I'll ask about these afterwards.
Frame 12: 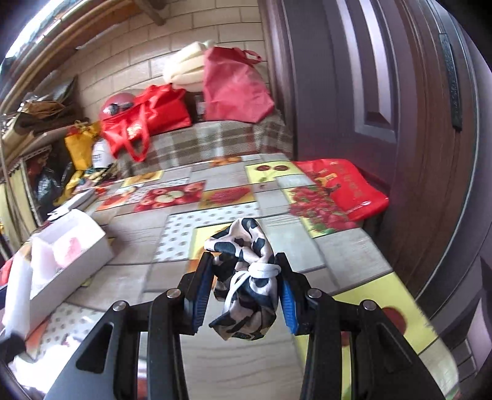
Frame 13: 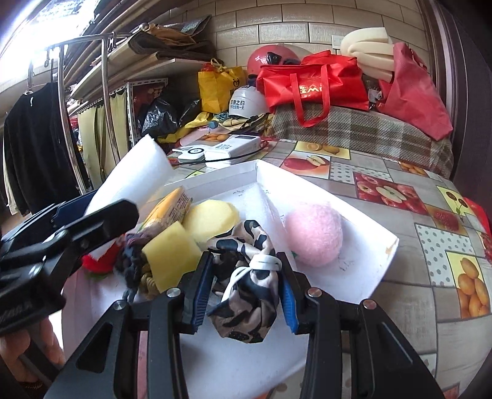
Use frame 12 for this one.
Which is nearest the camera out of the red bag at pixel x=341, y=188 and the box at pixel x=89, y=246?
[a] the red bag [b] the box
[b]
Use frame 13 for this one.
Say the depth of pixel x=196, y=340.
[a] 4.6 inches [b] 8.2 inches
[a]
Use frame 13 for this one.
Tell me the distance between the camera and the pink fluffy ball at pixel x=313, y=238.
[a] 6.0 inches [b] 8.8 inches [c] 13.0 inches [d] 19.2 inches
[a]
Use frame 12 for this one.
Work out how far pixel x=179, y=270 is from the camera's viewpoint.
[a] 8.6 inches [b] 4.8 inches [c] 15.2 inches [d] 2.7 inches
[a]
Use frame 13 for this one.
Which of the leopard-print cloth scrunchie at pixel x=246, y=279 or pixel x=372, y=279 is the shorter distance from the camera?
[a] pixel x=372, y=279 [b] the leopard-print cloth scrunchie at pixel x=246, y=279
[b]
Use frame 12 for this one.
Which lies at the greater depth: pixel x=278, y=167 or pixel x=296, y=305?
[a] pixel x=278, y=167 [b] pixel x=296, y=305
[a]
